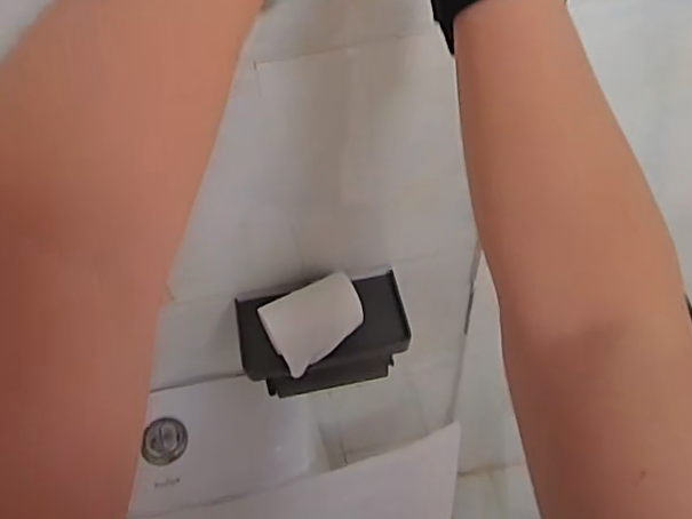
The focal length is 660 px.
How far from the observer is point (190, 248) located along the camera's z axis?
686mm

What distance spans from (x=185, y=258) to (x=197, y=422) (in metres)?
0.25

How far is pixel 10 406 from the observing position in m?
0.19

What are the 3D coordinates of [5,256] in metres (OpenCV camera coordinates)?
(-0.100, -0.001, 0.194)

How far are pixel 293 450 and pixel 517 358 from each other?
0.61 m

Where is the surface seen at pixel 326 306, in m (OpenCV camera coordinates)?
(-0.020, 0.049, 0.680)

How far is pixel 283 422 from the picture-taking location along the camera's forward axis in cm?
87.3

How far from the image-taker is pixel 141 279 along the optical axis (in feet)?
0.77

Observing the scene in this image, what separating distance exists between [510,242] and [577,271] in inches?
1.31

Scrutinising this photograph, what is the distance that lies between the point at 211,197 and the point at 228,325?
0.15 meters

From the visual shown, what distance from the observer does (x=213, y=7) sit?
0.25 m

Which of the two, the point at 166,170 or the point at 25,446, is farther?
the point at 166,170

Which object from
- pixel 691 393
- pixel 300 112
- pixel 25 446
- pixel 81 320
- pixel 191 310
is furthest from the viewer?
pixel 191 310

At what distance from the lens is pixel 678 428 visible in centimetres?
27.8

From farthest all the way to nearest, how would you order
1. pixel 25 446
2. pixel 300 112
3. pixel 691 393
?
pixel 300 112
pixel 691 393
pixel 25 446

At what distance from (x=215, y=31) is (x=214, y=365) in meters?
0.54

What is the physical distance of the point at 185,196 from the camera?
25.4cm

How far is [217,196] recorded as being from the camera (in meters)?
0.67

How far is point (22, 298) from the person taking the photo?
0.631ft

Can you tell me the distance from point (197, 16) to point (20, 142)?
8.0cm

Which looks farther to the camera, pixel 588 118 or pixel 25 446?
pixel 588 118

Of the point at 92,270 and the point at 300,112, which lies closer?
the point at 92,270

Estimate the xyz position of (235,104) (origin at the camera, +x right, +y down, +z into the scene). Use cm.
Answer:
(-10.6, -14.8, 63.0)
